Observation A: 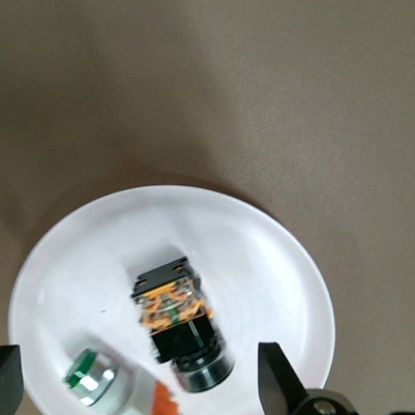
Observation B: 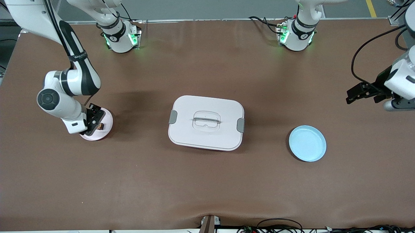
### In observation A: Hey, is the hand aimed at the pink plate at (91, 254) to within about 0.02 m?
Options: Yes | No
No

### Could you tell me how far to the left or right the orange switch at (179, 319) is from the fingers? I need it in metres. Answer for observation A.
0.018 m right

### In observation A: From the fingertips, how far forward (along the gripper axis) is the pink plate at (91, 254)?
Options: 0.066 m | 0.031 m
0.066 m

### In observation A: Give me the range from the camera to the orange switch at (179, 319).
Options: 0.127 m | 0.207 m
0.207 m

